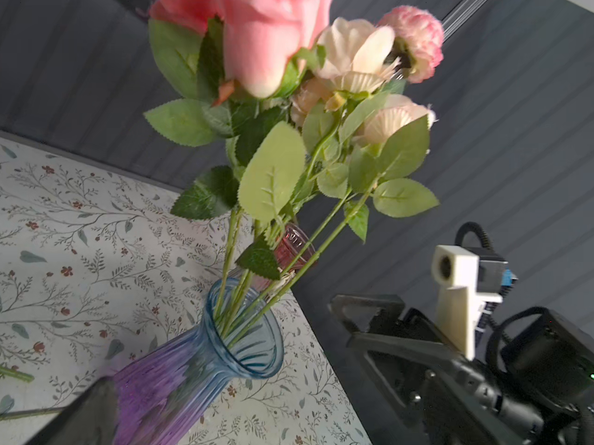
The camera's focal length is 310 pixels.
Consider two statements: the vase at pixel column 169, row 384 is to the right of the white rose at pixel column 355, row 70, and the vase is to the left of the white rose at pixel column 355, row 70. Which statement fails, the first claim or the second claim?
the first claim
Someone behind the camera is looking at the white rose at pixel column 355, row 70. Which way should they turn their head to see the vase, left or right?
left
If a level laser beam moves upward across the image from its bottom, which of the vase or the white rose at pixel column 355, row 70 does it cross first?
the vase
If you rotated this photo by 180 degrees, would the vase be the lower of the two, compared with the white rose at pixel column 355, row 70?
no
